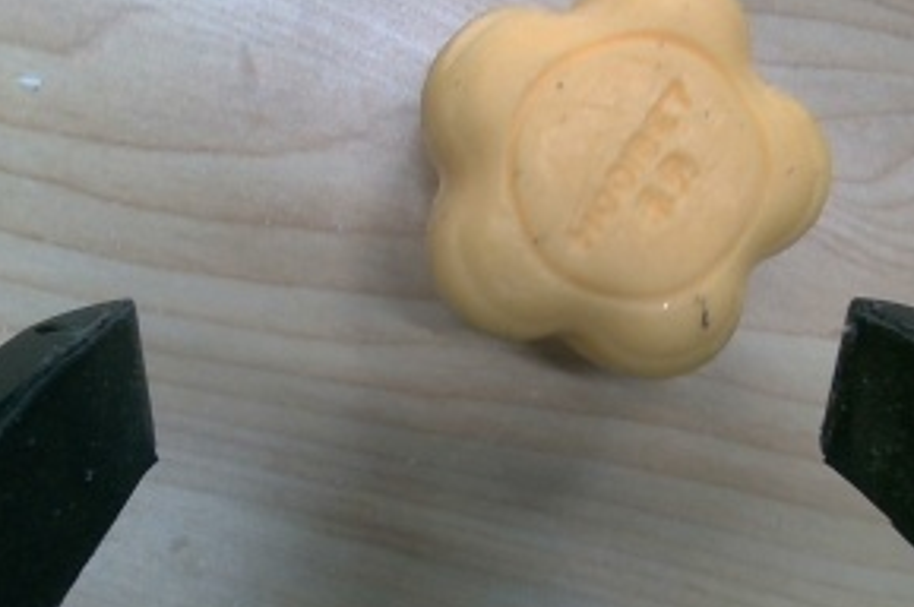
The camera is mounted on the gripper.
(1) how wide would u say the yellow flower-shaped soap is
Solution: roughly 2.3 inches
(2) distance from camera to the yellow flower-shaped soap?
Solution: roughly 3.7 inches
